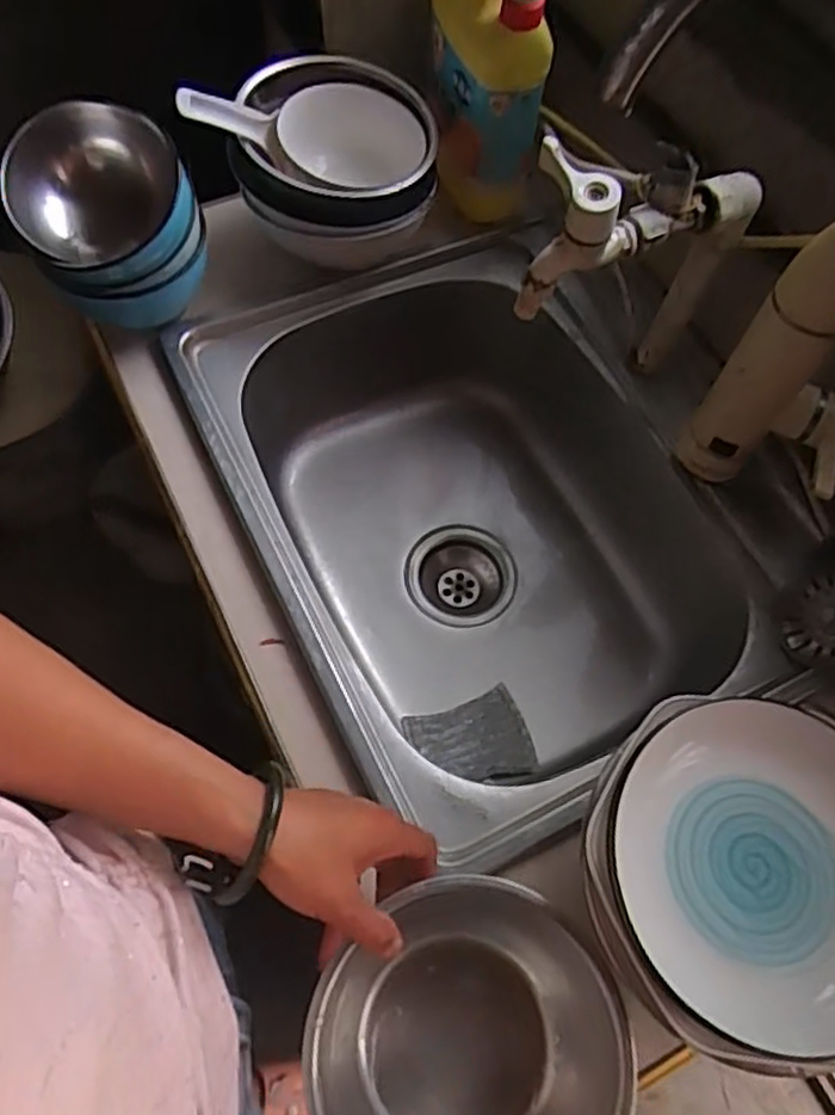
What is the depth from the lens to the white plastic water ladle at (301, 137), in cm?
68.3
